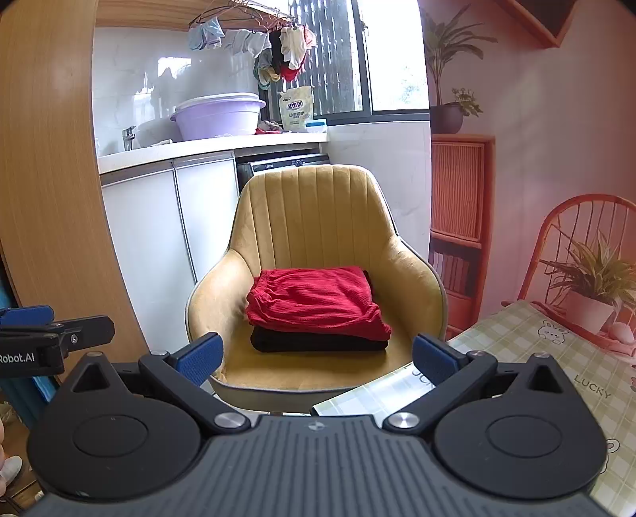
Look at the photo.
In camera coordinates, the spot at [196, 66] has a depth of 1.33 m.
Measured from the camera, the spot at [371, 131] is 1.33 m away.
Of the spot at [339, 32] and the spot at [564, 294], the shallower in depth is the spot at [564, 294].
The spot at [503, 267] has a depth from the camera of 0.65 m.
